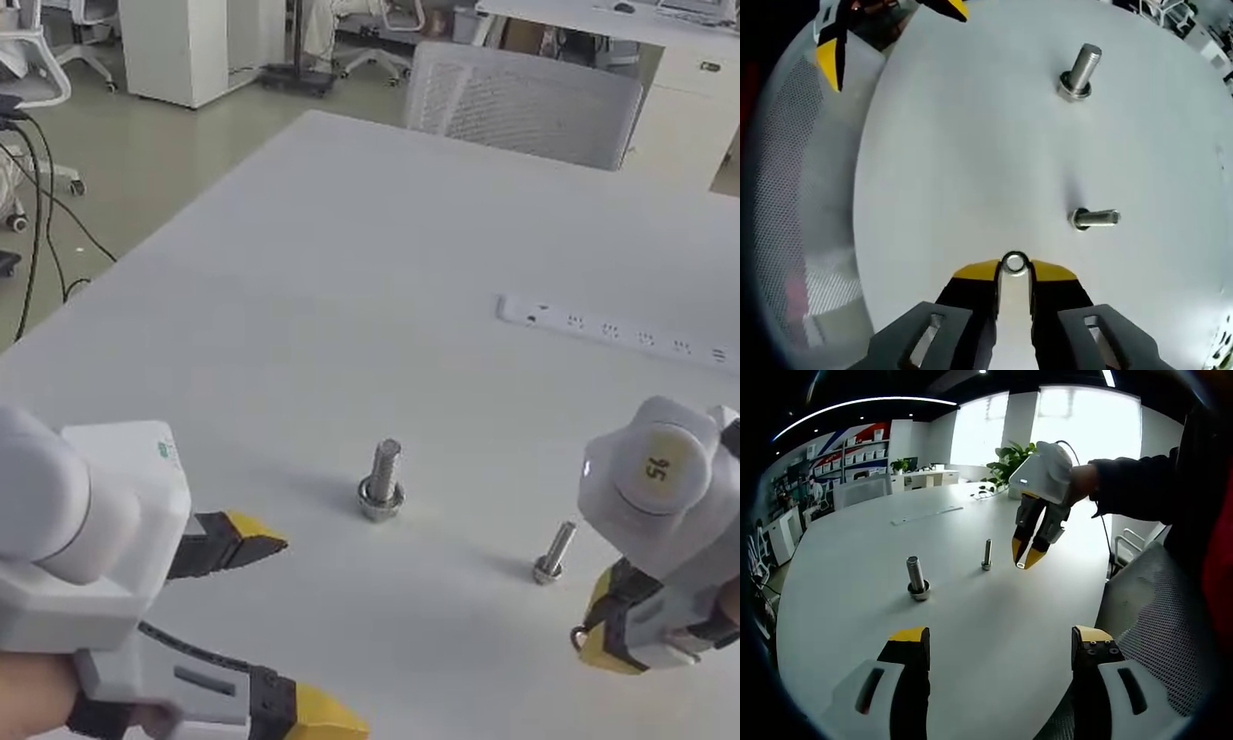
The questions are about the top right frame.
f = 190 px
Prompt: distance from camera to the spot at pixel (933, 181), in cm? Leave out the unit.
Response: 16.7

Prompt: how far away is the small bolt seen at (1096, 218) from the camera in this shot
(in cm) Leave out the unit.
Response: 10.6

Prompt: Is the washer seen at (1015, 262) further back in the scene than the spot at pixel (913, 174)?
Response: No.

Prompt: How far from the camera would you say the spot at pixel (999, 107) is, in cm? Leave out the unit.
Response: 17.7

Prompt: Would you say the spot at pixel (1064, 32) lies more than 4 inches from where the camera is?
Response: Yes.

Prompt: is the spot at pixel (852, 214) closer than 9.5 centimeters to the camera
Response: No.

